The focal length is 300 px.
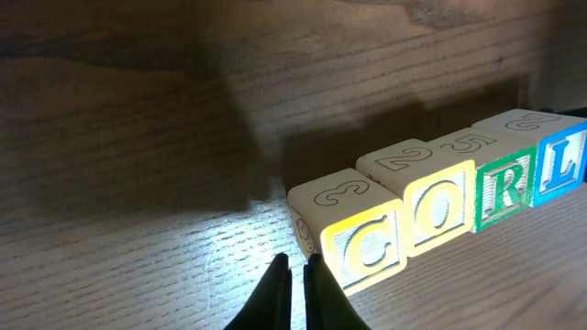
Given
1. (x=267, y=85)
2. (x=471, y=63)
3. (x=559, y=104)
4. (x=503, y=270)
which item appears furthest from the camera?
(x=503, y=270)

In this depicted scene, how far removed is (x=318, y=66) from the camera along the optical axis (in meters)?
0.102

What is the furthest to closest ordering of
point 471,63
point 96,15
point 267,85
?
point 471,63 → point 267,85 → point 96,15

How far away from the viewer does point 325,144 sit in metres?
0.112

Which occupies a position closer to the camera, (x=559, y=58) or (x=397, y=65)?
(x=397, y=65)

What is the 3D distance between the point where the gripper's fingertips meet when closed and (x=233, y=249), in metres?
0.028

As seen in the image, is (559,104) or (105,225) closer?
(105,225)

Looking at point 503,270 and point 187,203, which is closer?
point 187,203

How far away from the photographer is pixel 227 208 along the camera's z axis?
106mm

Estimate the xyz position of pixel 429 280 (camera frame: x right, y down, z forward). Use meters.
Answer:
(0.072, 0.061, 0.159)

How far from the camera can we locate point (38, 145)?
0.267 feet

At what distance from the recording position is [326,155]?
114mm

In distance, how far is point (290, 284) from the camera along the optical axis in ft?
0.282

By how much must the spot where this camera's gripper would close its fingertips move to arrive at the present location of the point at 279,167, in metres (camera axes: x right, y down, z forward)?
(-0.005, -0.033, 0.013)

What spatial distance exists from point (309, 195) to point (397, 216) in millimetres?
30

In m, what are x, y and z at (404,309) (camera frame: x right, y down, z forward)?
(0.058, 0.077, 0.159)

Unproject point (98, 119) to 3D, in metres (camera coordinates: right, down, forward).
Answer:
(-0.056, -0.013, 0.085)

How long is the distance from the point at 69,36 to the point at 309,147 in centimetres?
7.7

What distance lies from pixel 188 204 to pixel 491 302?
7.72 inches

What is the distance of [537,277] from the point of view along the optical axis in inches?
7.79

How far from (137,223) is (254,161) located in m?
0.043

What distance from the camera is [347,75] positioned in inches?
4.21

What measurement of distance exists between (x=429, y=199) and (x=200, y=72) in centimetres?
8.3

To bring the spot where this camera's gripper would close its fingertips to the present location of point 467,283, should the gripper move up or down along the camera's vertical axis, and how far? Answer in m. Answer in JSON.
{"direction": "down", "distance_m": 0.035}

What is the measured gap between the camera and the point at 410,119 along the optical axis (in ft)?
0.401

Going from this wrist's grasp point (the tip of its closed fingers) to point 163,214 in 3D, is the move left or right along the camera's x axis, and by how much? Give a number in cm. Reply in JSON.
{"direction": "left", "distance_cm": 4.3}

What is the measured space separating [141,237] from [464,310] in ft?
0.607
